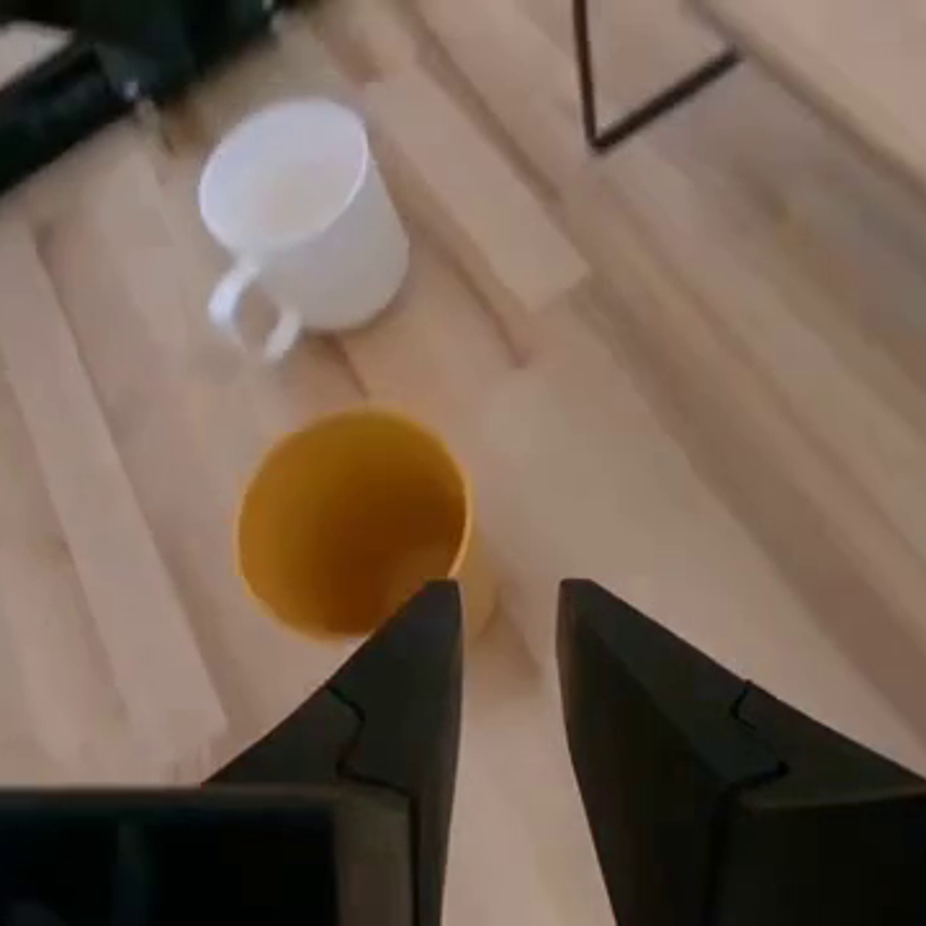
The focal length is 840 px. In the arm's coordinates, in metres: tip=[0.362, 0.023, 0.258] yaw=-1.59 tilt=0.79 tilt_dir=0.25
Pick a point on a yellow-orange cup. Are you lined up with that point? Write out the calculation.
Yellow-orange cup: pixel (353, 526)
Where the gripper would land, going straight down: (630, 756)
Error right in the image ≈ -0.106 m
Error up in the image ≈ 0.091 m
Image right, in the arm's axes = (cos(yaw), sin(yaw)) = (cos(-1.59), sin(-1.59)) = (-0.019, -1.000)
Image up, in the arm's axes = (-sin(yaw), cos(yaw)) = (1.000, -0.019)
Move = error right × image right + error up × image up = -0.106 × (-0.019, -1.000) + 0.091 × (1.000, -0.019) = (0.093, 0.104) m
Goal = tip + move = (0.362, 0.023) + (0.093, 0.104) = (0.455, 0.127) m
Distance to move = √(0.093² + 0.104²) = 0.140 m
Lined up (within 0.02 m)? 0.140 ≥ 0.02, so no
